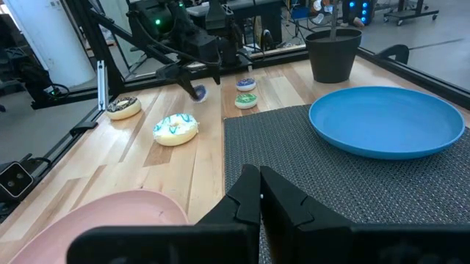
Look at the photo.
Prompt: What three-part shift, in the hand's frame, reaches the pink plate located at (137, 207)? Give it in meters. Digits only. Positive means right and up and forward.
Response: [-0.134, -0.137, 0.154]

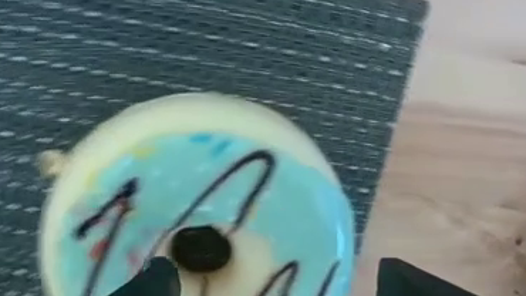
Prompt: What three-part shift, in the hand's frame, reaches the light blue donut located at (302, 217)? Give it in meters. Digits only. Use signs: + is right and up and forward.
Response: [0.007, 0.008, 0.017]

